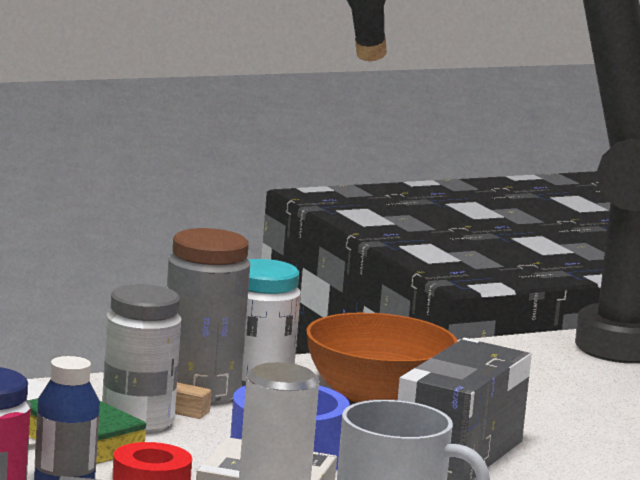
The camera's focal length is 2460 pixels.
The block located at (192, 401) and the jar located at (211, 308) sit about 0.08 meters from each other.
The camera is separated from the surface at (588, 115) by 6.94 meters.
The block located at (192, 401) lies at roughly 2.07 meters from the camera.
Between the bowl located at (372, 343) and the surface at (158, 378), the distance is 0.27 meters.
Measured from the camera, the farther of the bowl located at (372, 343) and the surface at (0, 262) is the surface at (0, 262).
In camera coordinates, the jar located at (211, 308) has a depth of 2.07 meters.
The estimated depth of the surface at (158, 378) from the camera is 2.01 meters.
